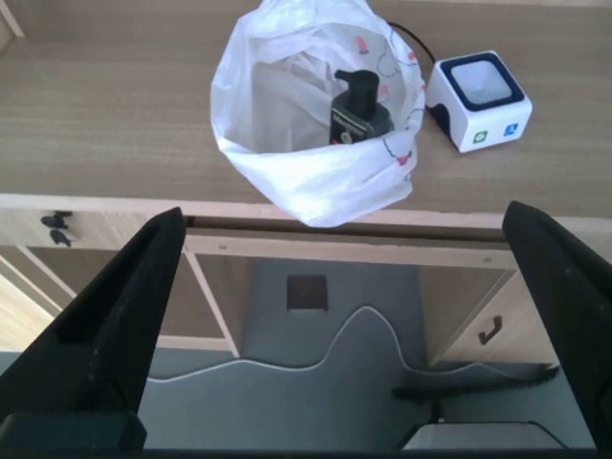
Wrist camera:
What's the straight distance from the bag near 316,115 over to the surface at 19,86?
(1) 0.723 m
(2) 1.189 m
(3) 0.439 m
3

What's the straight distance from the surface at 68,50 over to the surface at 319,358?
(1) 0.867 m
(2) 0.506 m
1

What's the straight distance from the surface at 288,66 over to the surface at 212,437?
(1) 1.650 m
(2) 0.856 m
2

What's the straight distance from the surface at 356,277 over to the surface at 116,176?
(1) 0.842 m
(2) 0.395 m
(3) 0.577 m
1

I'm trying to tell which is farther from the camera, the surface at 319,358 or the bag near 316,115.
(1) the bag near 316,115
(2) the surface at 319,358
2

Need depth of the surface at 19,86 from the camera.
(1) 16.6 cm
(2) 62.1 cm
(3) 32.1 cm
2

